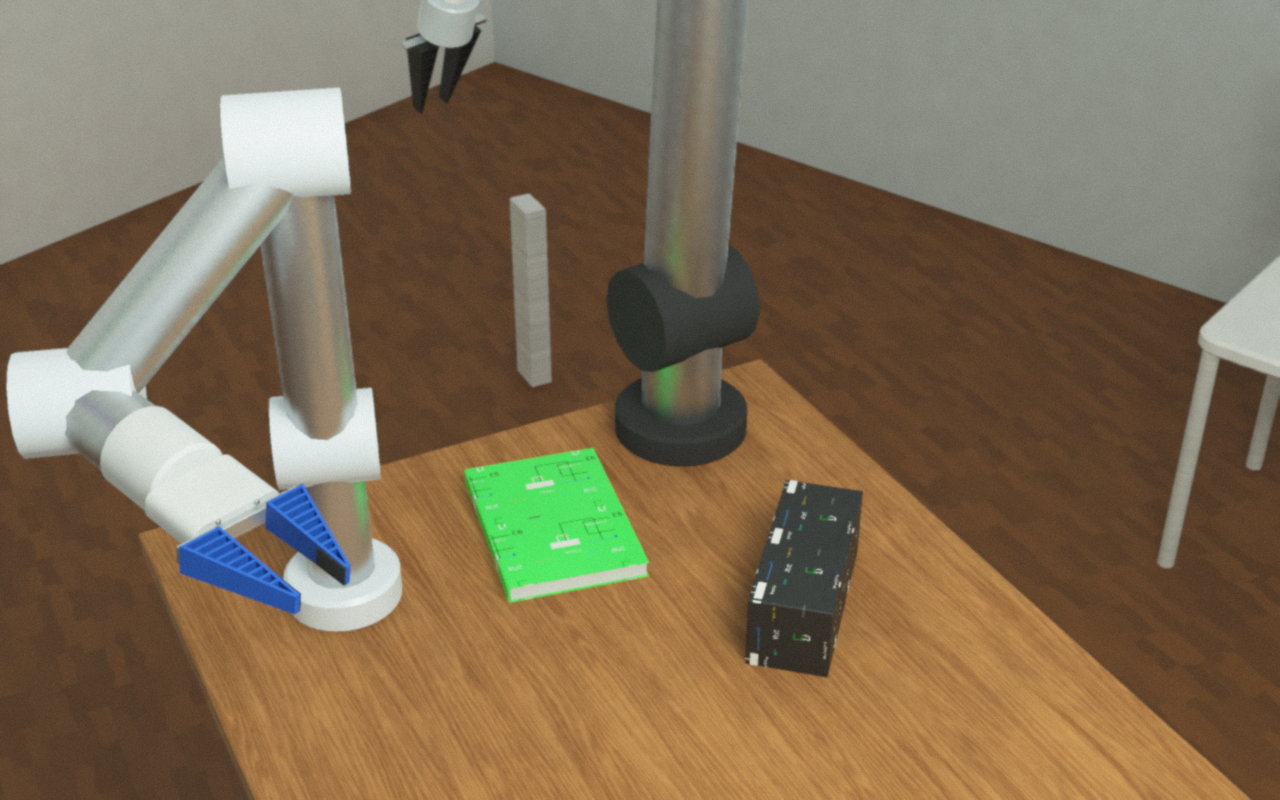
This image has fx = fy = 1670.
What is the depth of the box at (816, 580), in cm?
145.2
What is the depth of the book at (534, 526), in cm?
164.6
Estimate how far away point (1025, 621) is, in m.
1.520
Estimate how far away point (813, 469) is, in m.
1.721
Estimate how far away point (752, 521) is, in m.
1.647
